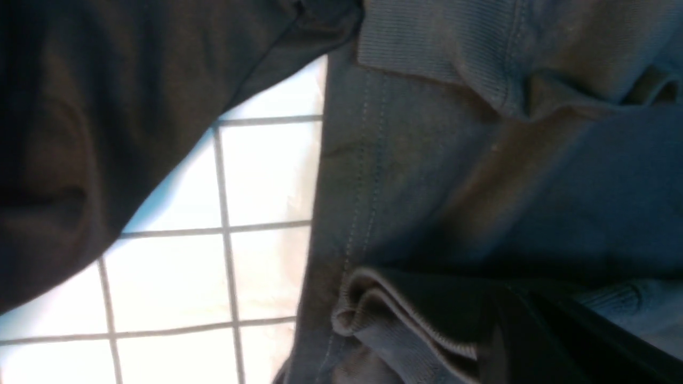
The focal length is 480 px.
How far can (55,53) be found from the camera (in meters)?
0.144

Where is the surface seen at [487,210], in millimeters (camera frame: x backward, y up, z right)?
(-175, -5, 52)

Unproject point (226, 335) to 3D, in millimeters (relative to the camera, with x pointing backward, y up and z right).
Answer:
(-186, -53, -45)

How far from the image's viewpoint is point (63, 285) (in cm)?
17.7

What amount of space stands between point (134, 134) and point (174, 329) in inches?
2.99

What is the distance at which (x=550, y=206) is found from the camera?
0.594ft

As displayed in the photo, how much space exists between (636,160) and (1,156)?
216 mm

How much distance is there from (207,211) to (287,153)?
1.43 inches

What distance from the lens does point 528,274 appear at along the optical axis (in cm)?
18.7

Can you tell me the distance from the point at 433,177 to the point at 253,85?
7.0 centimetres

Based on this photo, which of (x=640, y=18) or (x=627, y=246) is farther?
(x=627, y=246)

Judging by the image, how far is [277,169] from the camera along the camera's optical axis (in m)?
0.169

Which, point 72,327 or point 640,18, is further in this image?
point 72,327

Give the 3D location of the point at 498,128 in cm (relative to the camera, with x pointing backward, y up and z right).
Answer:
(-17.0, 2.5, 5.5)

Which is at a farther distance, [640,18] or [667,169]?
[667,169]

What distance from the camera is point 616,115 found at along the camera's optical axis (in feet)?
0.532

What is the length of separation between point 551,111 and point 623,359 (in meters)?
0.095

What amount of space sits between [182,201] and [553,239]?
0.455ft

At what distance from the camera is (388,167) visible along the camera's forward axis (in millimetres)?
169

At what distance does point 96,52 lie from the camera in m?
0.146

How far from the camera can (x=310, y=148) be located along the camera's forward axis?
0.551 feet
